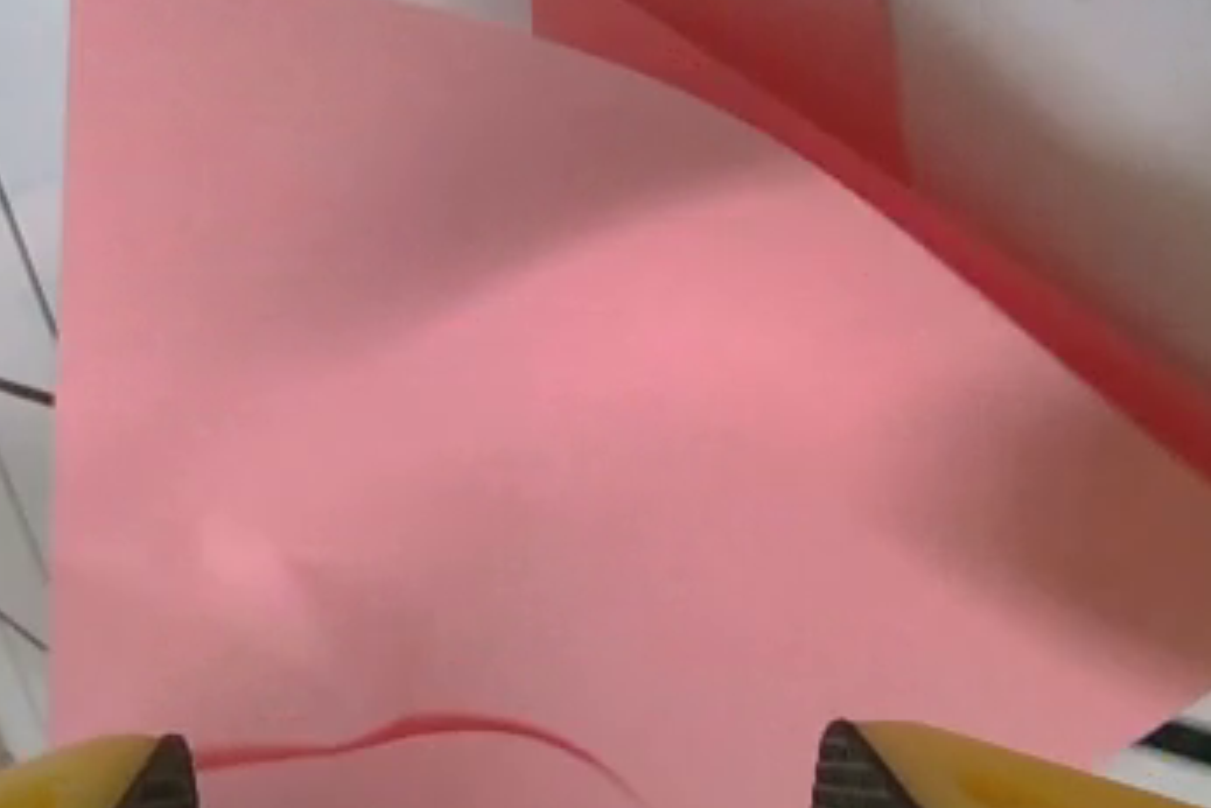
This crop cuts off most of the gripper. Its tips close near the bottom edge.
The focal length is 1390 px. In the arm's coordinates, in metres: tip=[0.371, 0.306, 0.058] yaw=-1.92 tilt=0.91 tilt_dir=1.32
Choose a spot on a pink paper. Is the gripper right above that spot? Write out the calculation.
Pink paper: pixel (502, 393)
Spot straight below the gripper: (907, 526)
Error right in the image: about -0.041 m
Error up in the image: about -0.004 m
Image right, in the arm's axes = (cos(yaw), sin(yaw)) = (cos(-1.92), sin(-1.92)) = (-0.342, -0.940)
Image up, in the arm's axes = (-sin(yaw), cos(yaw)) = (0.940, -0.342)
Move = error right * image right + error up * image up = -0.041 * (-0.342, -0.940) + (-0.004) * (0.940, -0.342) = (0.010, 0.040) m
Target = tip + move = (0.371, 0.306) + (0.010, 0.040) = (0.381, 0.346) m
Length of the move = sqrt(0.010^2 + 0.040^2) = 0.041 m
Lined up (within 0.02 m)? 0.041 >= 0.02, so no
